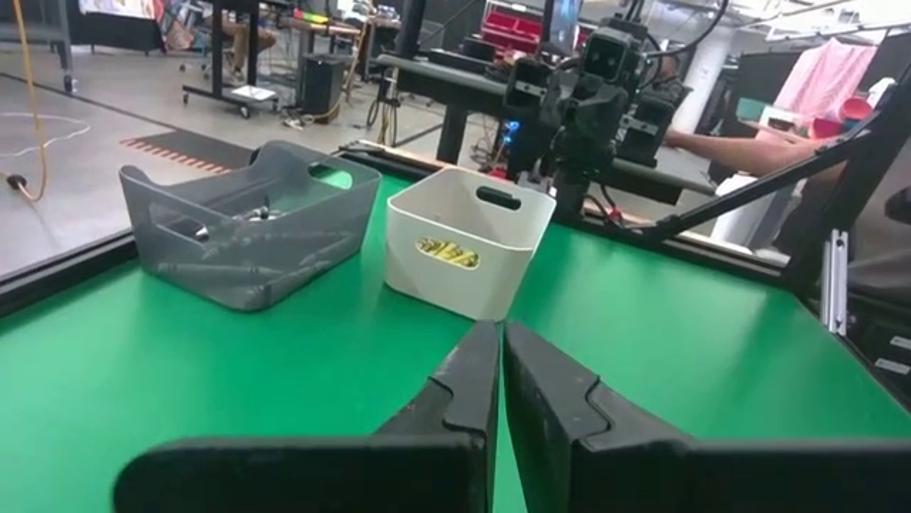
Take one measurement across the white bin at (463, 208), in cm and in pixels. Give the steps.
Actual size ≈ 12.7 cm
Opposite edges: (387, 211), (527, 263)
Size in the image = √((527 − 387)² + (263 − 211)²) = 149 px
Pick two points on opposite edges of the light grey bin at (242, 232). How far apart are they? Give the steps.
Actual size ≈ 19.9 cm
Opposite edges: (138, 247), (372, 207)
Size in the image = √((372 − 138)² + (247 − 207)²) = 237 px
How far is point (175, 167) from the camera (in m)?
2.653
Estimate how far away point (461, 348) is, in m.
0.089
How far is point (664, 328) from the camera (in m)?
0.484
